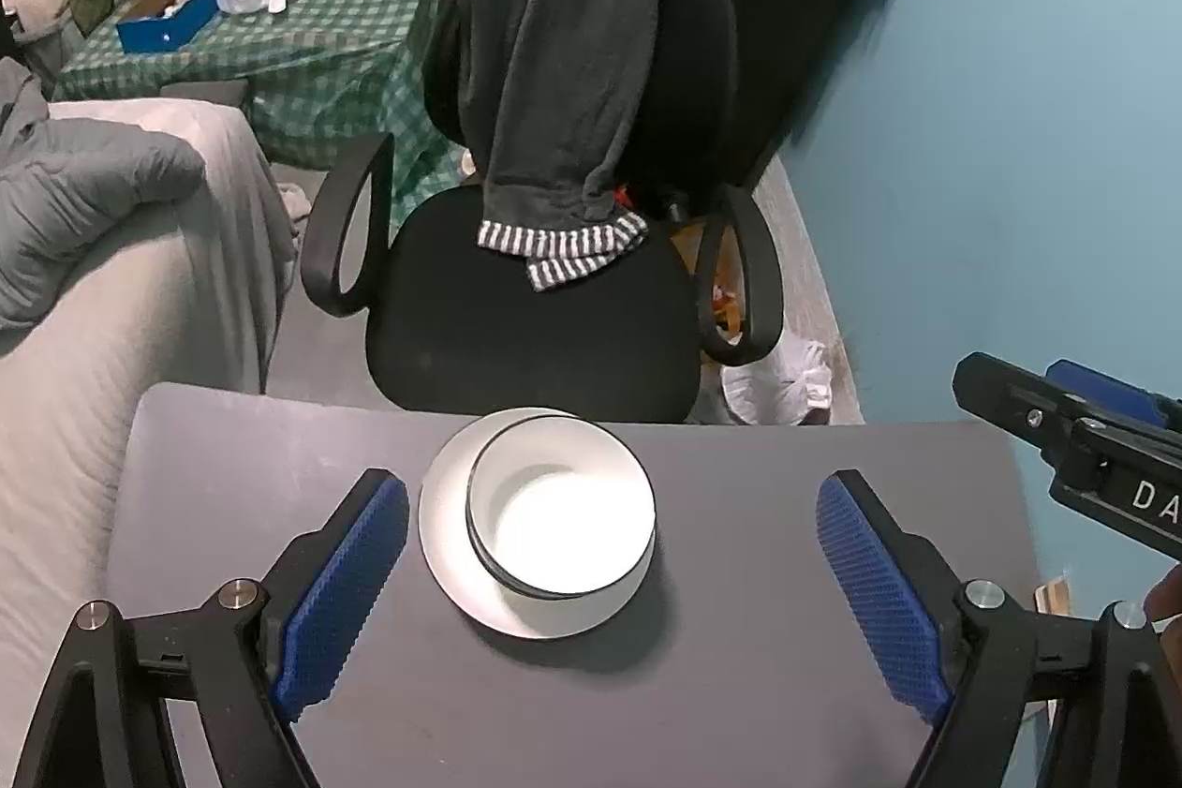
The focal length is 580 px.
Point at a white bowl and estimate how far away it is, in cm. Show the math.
Pixel: (561, 511)
Endpoints: (466, 507), (654, 507)
Span in the image = 654 - 466 = 188 px
Physical span: about 10.9 cm
Depth = focal length * physical span / span in the image = 580 * 10.9 / 188 = 33.6 cm
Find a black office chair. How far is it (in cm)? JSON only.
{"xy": [535, 349], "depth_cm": 76.0}
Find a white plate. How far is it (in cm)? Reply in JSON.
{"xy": [449, 553], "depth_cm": 36.7}
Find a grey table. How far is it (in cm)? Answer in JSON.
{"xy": [613, 716], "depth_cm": 35.6}
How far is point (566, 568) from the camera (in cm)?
29.8
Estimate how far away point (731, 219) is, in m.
0.762
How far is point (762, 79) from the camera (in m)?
1.033
